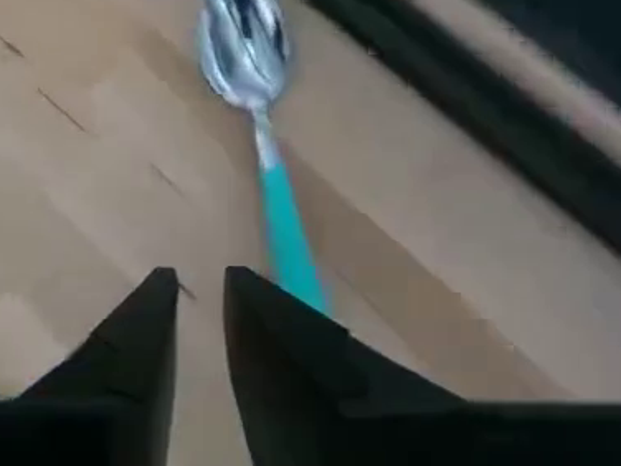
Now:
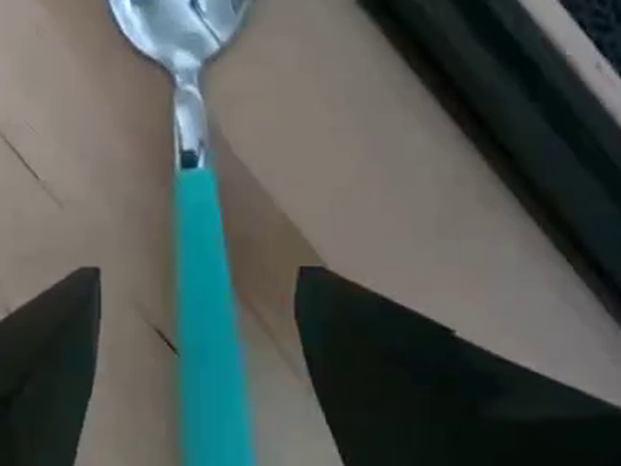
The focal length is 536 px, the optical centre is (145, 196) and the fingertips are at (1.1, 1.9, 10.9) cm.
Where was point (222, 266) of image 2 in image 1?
[299, 226]
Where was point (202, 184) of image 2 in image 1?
[279, 179]
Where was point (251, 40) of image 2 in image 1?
[297, 87]
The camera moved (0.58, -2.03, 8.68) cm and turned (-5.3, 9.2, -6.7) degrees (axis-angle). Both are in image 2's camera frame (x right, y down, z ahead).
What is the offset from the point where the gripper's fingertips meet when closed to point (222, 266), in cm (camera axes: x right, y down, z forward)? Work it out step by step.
In image 1: (299, 226)
Lens distortion: small
With the camera's turn undone = (299, 226) rotated by (5.3, -9.2, 6.7) degrees = (208, 188)
Disparity in y = 188 - 266 = -78 px
Pixels from centre = 188 - 196 = -8 px
Depth = (focal length × move down - pixels from centre × move ahead) / disparity = (536 × (-2.03) - (-8) × 8.68) / (-78) = (-1088.08 - (-69.44)) / (-78) = -1018.64 / (-78) = 13.1 cm
Right of the camera = (x - centre x) × depth / focal length = (222 - 145) × 13.1 / 536 = 1.9 cm
Down from the camera = (y - centre y) × depth / focal length = (266 - 196) × 13.1 / 536 = 1.7 cm
Offset = (right, down, depth) - fingertips = (1.9, 1.7, 13.1) - (1.1, 1.9, 10.9) = (0.8, -0.2, 2.2) cm
Would the fingertips close on that exact spot? no
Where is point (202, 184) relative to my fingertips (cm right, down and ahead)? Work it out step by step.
In image 1: (279, 179)
Lens distortion: small
With the camera's turn undone = (279, 179) rotated by (5.3, -9.2, 6.7) degrees = (195, 141)
Disparity in y = 141 - 184 = -43 px
Pixels from centre = 141 - 196 = -55 px
Depth = (focal length × move down - pixels from centre × move ahead) / disparity = (536 × (-2.03) - (-55) × 8.68) / (-43) = (-1088.08 - (-477.4)) / (-43) = -610.68 / (-43) = 14.2 cm
Right of the camera = (x - centre x) × depth / focal length = (202 - 145) × 14.2 / 536 = 1.5 cm
Down from the camera = (y - centre y) × depth / focal length = (184 - 196) × 14.2 / 536 = -0.3 cm
Offset = (right, down, depth) - fingertips = (1.5, -0.3, 14.2) - (1.1, 1.9, 10.9) = (0.4, -2.2, 3.3) cm
Would the fingertips close on that exact spot? no
